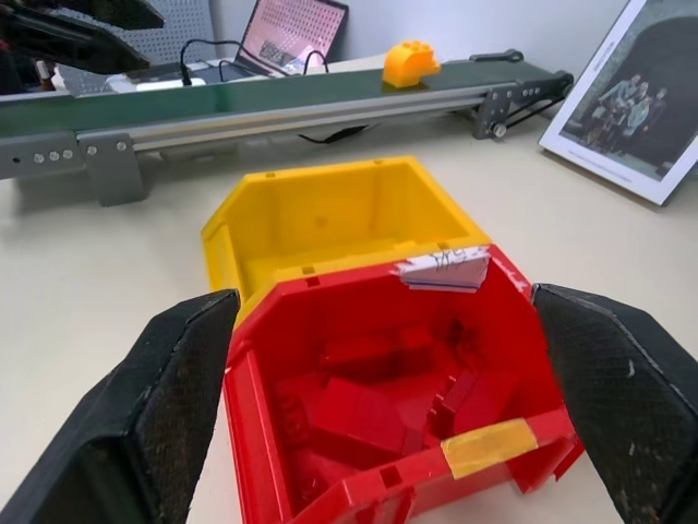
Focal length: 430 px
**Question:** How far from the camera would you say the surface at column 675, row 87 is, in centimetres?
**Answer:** 44.8 centimetres

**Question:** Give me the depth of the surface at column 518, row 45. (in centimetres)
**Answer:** 64.9 centimetres

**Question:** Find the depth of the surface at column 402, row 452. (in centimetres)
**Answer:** 20.8 centimetres

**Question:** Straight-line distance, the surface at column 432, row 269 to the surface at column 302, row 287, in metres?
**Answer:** 0.075 metres

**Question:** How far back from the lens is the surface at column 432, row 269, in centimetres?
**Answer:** 24.6 centimetres

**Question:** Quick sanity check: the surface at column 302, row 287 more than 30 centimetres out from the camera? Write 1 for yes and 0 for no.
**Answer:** 0

